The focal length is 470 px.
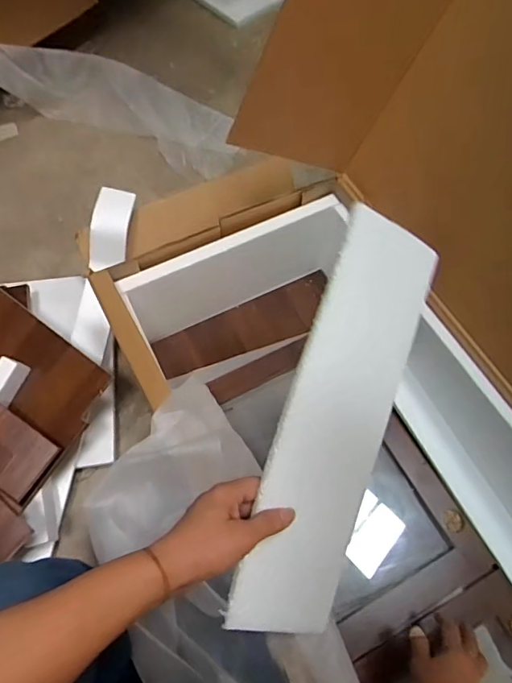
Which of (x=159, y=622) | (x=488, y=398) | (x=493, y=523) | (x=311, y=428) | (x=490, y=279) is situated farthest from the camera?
(x=493, y=523)

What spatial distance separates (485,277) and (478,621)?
0.525 meters

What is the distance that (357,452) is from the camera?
17.67 inches

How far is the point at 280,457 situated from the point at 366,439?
0.089 metres

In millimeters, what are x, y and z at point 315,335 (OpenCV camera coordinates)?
(54, -6, 434)

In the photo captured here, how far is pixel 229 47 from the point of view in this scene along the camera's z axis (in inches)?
54.82

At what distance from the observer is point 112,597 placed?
0.325m

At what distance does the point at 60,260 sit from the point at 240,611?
87.4 centimetres

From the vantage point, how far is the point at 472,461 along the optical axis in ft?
2.613

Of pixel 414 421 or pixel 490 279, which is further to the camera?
pixel 414 421

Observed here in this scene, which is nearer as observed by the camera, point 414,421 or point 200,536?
point 200,536

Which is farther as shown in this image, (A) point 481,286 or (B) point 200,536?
(A) point 481,286

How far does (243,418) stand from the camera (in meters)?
0.806

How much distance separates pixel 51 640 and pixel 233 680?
247 millimetres

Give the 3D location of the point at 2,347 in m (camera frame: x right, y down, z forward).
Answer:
(-0.431, 0.010, 0.802)

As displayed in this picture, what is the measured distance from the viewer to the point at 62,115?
1255 mm

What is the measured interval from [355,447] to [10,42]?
139.0 cm

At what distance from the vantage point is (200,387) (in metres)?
0.711

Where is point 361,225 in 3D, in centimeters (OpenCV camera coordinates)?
(9.7, -10.7, 43.6)

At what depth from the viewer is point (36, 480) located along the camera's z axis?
2.364 ft

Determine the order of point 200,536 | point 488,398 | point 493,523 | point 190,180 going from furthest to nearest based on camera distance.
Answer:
point 190,180 > point 493,523 > point 488,398 > point 200,536

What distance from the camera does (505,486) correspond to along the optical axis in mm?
751

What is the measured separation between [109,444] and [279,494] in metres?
0.515
